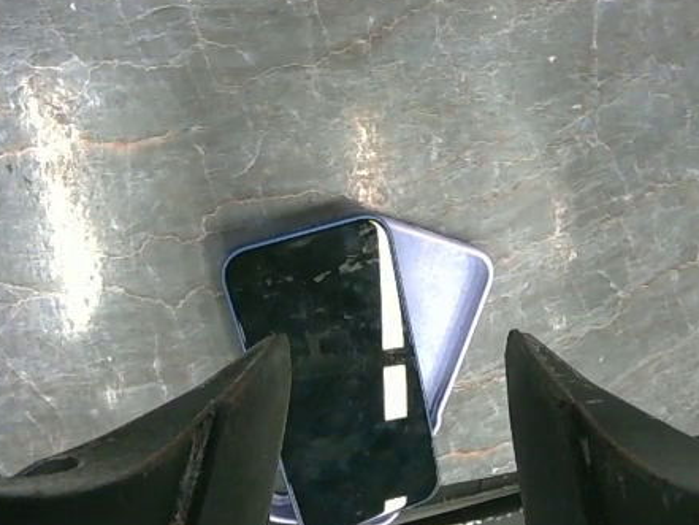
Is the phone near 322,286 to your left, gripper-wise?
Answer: yes
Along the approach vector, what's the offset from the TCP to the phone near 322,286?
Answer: Around 78 mm to go.
